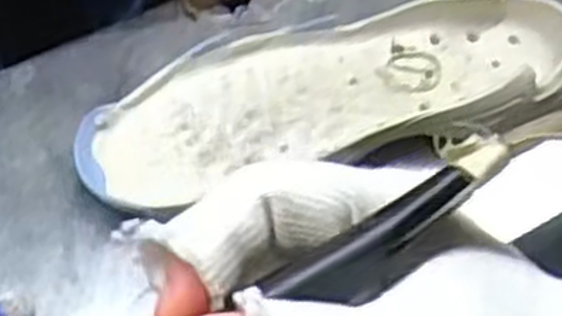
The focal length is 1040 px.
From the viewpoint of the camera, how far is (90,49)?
62.2 cm

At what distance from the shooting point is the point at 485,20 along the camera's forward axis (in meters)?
0.61

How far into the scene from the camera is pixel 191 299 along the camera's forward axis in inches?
9.43

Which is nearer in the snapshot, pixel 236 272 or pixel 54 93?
pixel 236 272

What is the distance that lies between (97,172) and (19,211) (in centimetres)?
5.0

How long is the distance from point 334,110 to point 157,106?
99 mm

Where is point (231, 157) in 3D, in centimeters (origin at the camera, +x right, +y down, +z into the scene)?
(-2.7, 0.0, 56.2)

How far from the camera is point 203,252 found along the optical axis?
24.0 centimetres

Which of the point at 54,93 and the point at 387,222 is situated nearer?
the point at 387,222

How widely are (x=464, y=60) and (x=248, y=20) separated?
0.13 metres

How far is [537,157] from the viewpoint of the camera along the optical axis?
60.9 cm

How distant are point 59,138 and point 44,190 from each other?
0.03 metres

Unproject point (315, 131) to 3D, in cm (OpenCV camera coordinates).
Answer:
(1.9, -1.4, 57.5)

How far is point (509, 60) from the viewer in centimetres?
60.2

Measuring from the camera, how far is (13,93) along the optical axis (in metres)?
0.60

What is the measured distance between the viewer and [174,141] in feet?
1.87

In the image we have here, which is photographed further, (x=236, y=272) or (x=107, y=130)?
(x=107, y=130)

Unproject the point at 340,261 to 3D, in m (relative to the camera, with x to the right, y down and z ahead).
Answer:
(0.014, 0.025, 0.248)

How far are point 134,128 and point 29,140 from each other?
63 mm

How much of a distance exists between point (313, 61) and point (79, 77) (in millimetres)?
136

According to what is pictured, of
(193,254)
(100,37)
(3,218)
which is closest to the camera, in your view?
(193,254)

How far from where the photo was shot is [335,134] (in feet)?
1.87

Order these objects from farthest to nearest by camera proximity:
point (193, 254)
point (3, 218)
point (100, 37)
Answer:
1. point (100, 37)
2. point (3, 218)
3. point (193, 254)
